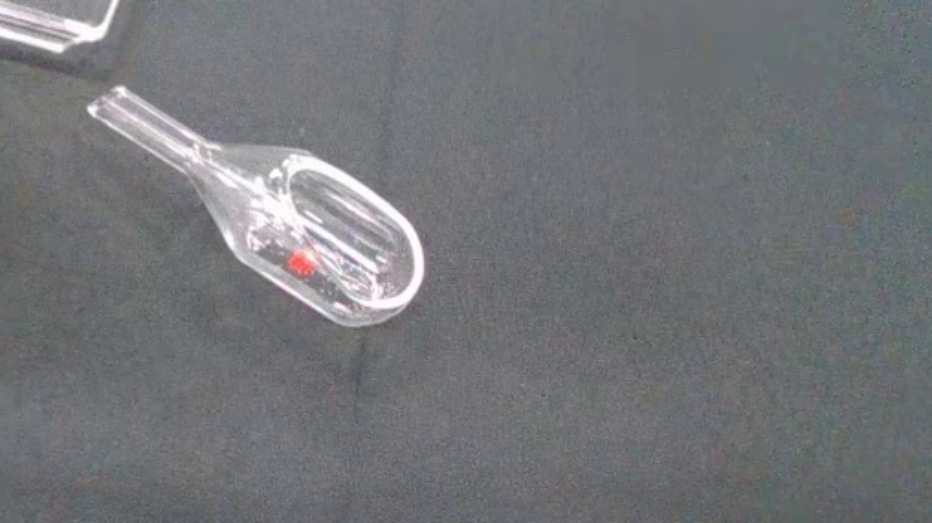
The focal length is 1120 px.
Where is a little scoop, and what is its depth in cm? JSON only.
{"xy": [309, 232], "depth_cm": 31.1}
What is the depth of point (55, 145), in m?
0.322
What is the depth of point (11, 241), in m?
0.300
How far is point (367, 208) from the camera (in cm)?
31.4
